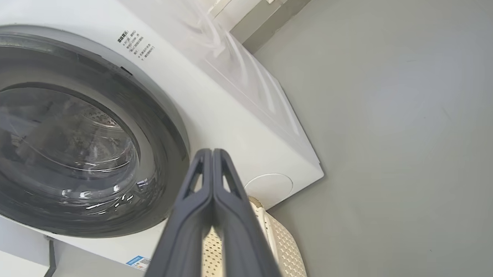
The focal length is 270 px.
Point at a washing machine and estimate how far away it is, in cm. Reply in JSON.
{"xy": [52, 75], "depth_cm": 36.0}
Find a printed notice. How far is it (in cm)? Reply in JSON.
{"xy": [131, 39], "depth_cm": 36.9}
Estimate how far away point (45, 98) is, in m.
0.408
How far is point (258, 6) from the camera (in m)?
1.148
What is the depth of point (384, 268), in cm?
39.2
